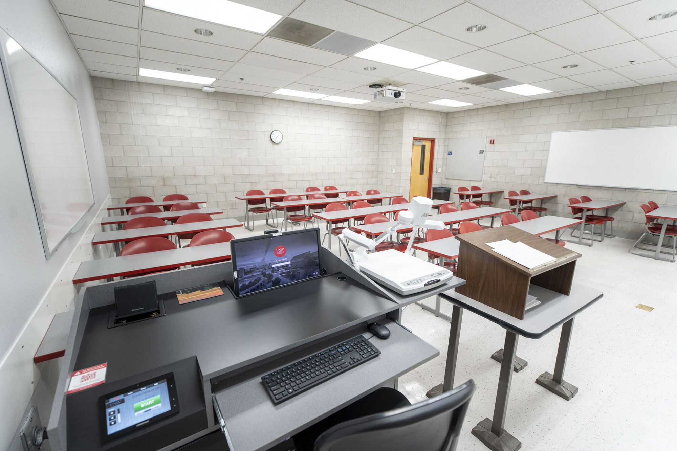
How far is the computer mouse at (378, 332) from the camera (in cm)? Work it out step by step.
Edges: (368, 324), (388, 337)
Actual size ≈ 11.0 cm
Apparent size = √((388 − 368)² + (337 − 324)²) = 24 px
Focal length ≈ 290 px
Depth = focal length × actual size / apparent size = 290 × 11.0 / 24 = 132.9 cm
